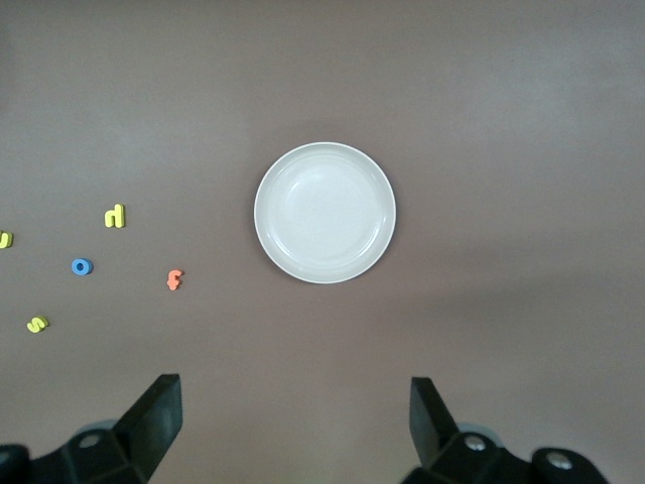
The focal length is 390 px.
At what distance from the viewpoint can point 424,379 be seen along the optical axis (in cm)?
13.9

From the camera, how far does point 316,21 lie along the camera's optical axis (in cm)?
53.1

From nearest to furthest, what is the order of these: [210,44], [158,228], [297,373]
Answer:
[210,44]
[158,228]
[297,373]

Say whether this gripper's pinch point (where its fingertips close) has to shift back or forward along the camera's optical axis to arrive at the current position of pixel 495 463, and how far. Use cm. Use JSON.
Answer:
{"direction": "back", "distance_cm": 6.6}

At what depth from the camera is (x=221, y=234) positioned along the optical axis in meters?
0.574

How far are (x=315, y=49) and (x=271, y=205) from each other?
0.223m

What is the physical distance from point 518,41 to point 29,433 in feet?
3.117

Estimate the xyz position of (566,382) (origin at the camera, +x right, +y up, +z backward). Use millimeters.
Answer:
(388, -223, -620)

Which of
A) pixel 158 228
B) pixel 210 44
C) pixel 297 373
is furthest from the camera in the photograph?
pixel 297 373

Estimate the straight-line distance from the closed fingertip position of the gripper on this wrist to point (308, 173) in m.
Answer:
0.426

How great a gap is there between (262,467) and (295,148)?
512mm

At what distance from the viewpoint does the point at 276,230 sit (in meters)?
0.568

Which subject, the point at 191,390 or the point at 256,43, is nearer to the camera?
the point at 256,43

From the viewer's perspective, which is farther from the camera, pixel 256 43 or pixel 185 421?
pixel 185 421

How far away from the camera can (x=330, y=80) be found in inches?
21.40

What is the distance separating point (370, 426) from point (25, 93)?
70.9cm

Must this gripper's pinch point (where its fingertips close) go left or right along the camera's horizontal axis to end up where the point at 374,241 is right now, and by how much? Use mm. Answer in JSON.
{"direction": "right", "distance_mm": 83}

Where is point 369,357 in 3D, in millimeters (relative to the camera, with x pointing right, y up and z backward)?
(69, -178, -608)

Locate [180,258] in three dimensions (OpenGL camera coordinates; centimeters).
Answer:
(-21.4, -2.2, -57.9)

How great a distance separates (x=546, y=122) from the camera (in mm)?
556

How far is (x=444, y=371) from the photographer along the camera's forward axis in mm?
613

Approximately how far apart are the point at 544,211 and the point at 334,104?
34.8cm

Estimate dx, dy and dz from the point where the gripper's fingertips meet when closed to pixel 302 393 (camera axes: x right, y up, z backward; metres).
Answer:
(-0.024, -0.178, -0.452)

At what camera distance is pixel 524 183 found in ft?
1.867

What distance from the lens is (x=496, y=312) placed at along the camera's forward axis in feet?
1.967

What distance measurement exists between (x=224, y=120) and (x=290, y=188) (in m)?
0.133

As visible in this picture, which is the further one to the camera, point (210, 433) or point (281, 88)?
point (210, 433)
